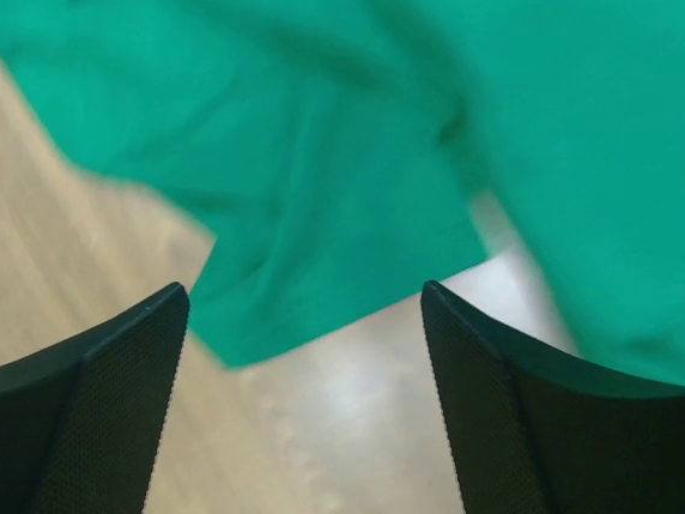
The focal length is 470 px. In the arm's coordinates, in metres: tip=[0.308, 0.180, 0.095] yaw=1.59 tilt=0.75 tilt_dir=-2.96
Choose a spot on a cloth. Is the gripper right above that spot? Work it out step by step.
Cloth: at (321, 95)
Spot straight below the gripper: (334, 246)
Offset right in the picture ≈ -0.007 m
Offset up in the picture ≈ 0.073 m
Picture right, in the arm's axes = (cos(yaw), sin(yaw)) = (cos(1.59), sin(1.59)) = (-0.019, 1.000)
Picture up, in the arm's axes = (-sin(yaw), cos(yaw)) = (-1.000, -0.019)
Move = offset right × picture right + offset up × picture up = -0.007 × (-0.019, 1.000) + 0.073 × (-1.000, -0.019) = (-0.073, -0.008) m
New position = tip + move = (0.308, 0.180) + (-0.073, -0.008) = (0.235, 0.172) m
Length of the move = √((-0.073)² + (-0.008)²) = 0.073 m
Lined up (within 0.02 m)? 0.073 ≥ 0.02, so no
